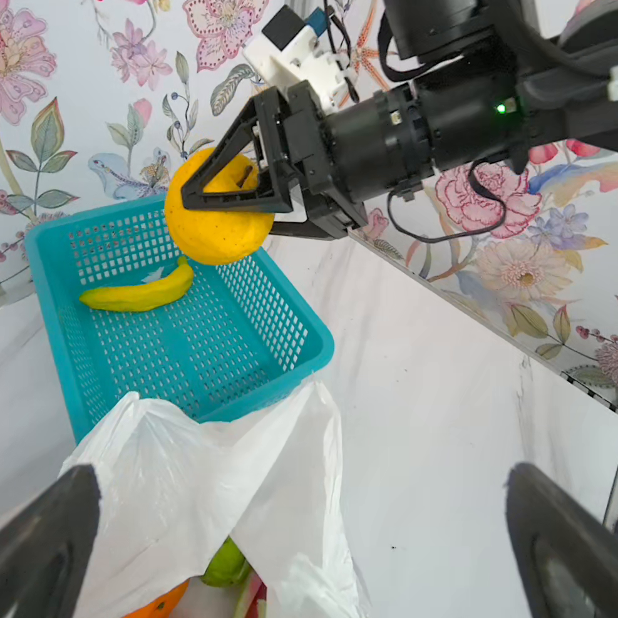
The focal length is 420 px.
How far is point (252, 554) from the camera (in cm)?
29.0
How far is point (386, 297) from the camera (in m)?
0.688
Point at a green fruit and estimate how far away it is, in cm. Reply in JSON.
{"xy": [228, 570], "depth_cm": 35.2}
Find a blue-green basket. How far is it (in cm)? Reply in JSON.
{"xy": [215, 353], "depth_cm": 56.4}
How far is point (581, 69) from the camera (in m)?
0.187
